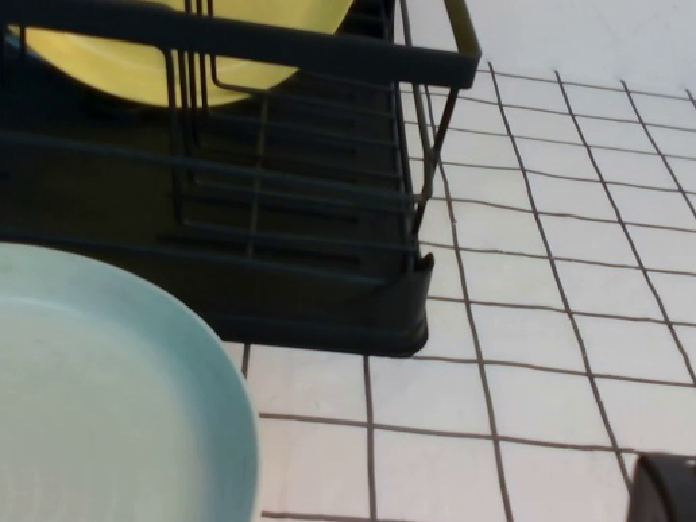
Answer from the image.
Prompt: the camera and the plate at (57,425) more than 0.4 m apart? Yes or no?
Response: No.

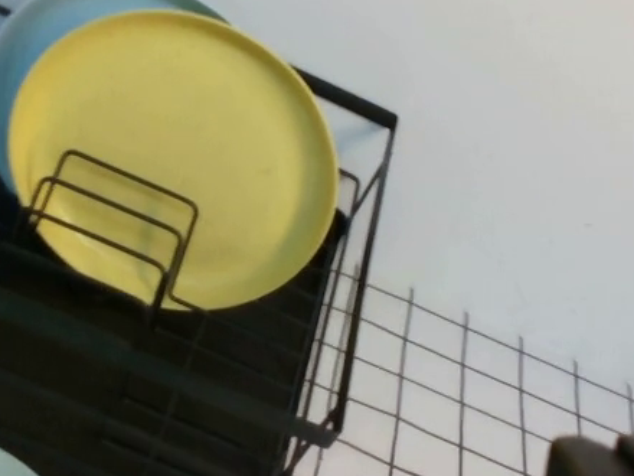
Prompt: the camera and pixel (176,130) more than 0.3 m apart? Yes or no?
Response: Yes.

